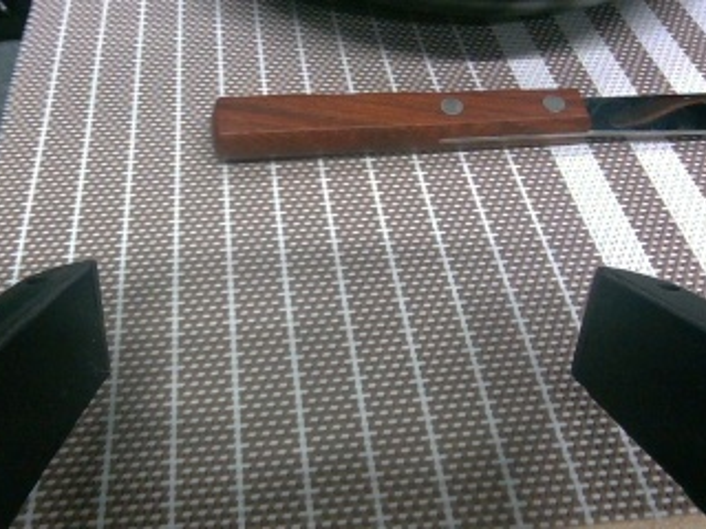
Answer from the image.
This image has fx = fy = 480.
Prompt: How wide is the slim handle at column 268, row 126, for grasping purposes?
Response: approximately 1.5 cm

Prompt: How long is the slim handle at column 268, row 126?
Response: approximately 9.7 cm

